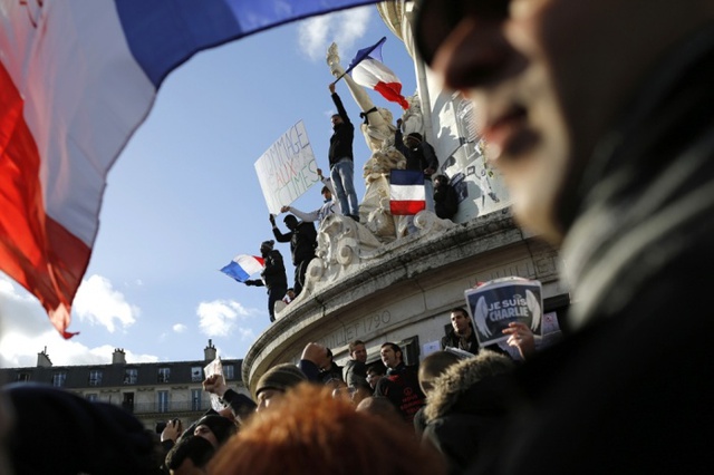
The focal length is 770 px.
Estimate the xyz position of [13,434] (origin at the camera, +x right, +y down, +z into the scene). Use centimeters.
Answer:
(-77, 44, 174)

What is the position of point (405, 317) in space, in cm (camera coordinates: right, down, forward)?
(65, 107, 1036)

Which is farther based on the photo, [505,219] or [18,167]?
[505,219]

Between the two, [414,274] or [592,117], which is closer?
[592,117]

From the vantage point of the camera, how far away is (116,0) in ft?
13.3

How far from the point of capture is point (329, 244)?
12.3 meters

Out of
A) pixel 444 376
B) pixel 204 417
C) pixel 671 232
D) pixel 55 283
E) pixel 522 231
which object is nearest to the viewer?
pixel 671 232

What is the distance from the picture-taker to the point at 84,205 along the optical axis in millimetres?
3939

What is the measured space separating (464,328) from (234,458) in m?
5.36

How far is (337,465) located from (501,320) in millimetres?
4052

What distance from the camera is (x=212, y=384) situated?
646cm

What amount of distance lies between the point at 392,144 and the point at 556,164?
14.0m

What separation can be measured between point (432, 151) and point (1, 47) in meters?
10.1

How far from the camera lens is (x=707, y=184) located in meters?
0.63

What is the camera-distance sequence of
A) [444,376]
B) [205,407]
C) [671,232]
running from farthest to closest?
[205,407]
[444,376]
[671,232]

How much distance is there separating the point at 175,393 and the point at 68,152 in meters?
68.1

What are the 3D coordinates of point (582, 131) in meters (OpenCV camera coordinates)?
(0.25, -0.12, 0.85)

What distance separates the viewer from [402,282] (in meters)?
10.3

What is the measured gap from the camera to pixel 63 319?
3863 millimetres

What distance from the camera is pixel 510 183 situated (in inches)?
41.4

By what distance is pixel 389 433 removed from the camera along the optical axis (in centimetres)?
170

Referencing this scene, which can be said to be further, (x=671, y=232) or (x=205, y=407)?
(x=205, y=407)

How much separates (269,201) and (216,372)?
9.80 meters
